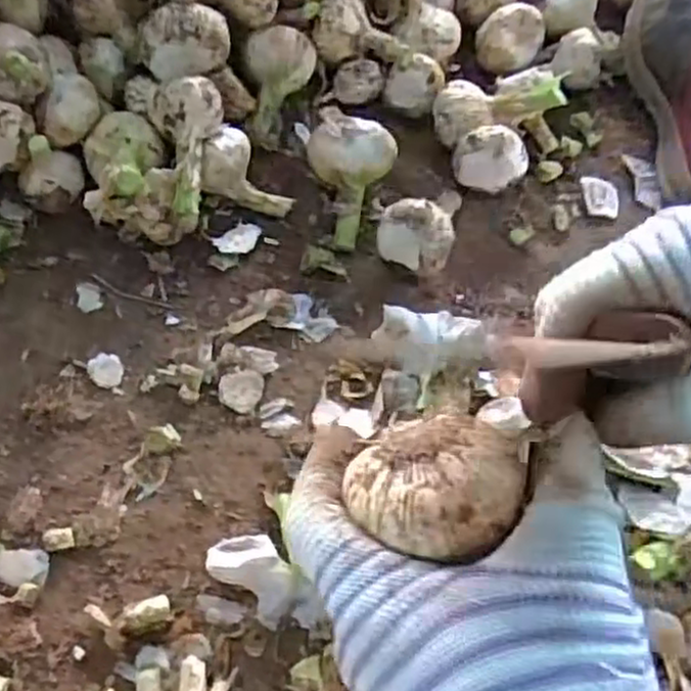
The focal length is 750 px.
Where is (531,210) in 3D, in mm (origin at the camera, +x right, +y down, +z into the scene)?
(151, -113, 644)

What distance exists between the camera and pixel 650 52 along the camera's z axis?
0.69 meters

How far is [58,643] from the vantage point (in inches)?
17.55

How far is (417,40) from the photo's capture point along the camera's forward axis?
643 mm

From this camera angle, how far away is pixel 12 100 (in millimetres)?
532

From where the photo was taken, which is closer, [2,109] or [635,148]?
[2,109]

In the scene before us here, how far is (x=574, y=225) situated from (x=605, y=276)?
421 mm

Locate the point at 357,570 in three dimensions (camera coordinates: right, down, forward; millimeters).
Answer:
(3, 64, 215)

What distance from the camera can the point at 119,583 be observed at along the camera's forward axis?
1.533 ft

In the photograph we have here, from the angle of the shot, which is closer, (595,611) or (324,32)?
(595,611)

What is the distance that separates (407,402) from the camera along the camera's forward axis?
544 mm

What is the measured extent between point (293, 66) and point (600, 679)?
53.0 centimetres

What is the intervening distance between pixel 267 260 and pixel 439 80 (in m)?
0.21

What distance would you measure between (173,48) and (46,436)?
30.1 cm

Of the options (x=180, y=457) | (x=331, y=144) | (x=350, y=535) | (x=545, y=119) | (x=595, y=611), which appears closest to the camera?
(x=595, y=611)

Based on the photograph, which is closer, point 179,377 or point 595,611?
point 595,611

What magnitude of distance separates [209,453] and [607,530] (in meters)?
0.34

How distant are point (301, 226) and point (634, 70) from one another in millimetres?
358

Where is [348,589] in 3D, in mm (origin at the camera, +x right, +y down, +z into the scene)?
(0, 69, 214)

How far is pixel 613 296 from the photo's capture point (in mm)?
247

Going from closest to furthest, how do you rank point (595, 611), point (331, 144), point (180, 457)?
point (595, 611) < point (180, 457) < point (331, 144)

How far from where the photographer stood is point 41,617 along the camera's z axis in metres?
0.45

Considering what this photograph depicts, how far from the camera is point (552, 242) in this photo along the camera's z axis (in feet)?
2.07
